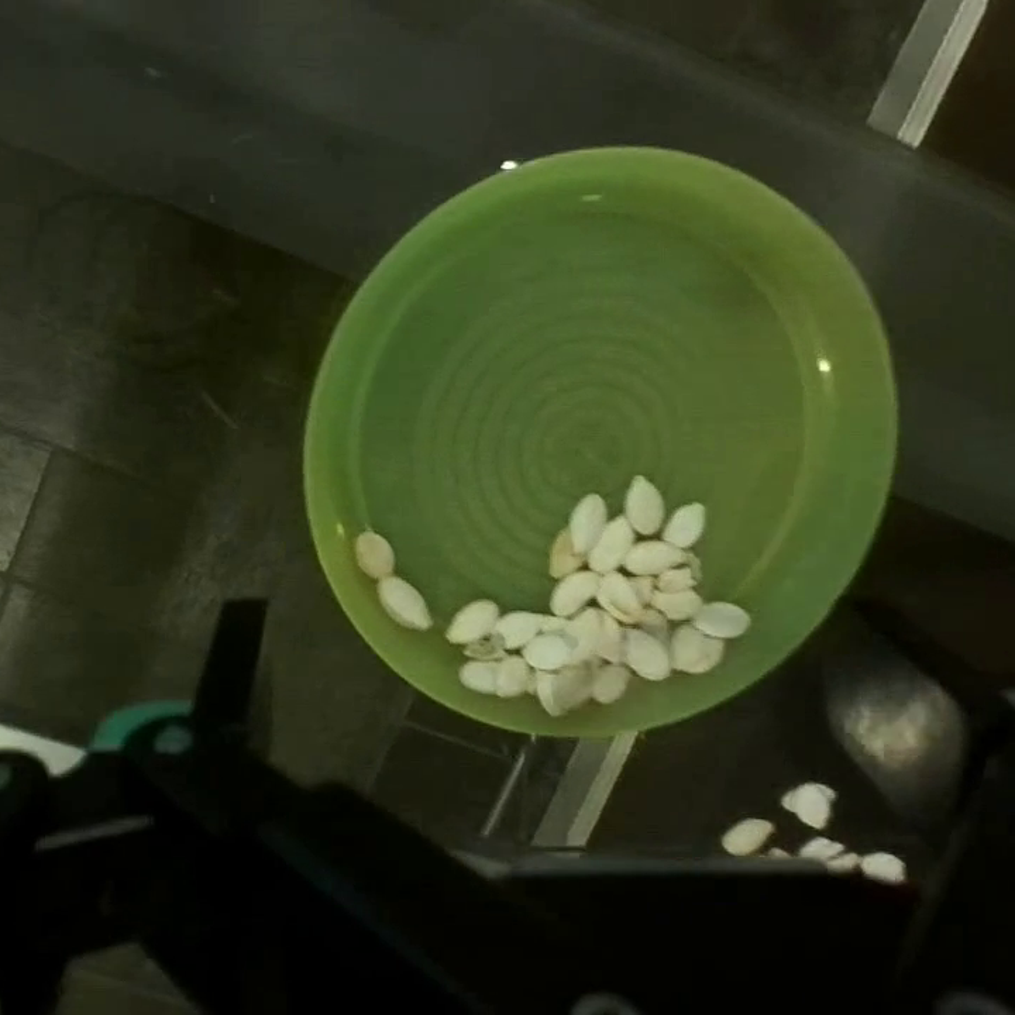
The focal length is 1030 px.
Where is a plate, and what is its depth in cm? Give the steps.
Position in the image: (566, 354)
Opposite edges: (429, 697), (769, 188)
Size in pixels = sqrt((769 - 429)**2 + (697 - 188)**2) = 612 px
Physical size ~ 18.9 cm
Distance = focal length * physical size / size in pixels = 1030 * 18.9 / 612 = 31.8 cm
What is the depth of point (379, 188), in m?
0.317
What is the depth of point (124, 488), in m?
0.342
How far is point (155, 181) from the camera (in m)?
0.312
